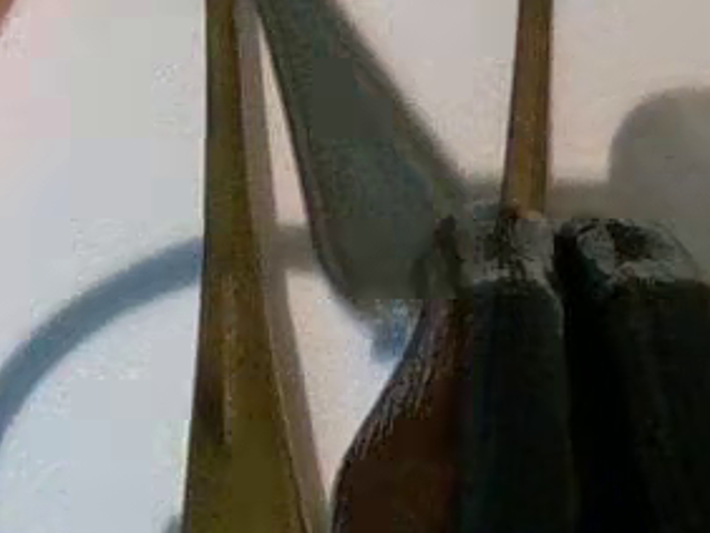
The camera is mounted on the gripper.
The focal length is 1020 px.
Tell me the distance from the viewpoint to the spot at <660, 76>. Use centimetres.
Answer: about 12.5 cm
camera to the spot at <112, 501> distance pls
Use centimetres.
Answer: about 11.6 cm
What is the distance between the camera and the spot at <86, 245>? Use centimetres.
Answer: about 12.9 cm
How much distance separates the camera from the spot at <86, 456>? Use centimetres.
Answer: about 11.9 cm
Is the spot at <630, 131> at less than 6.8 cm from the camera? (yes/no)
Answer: no
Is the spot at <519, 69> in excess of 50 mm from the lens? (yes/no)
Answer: yes
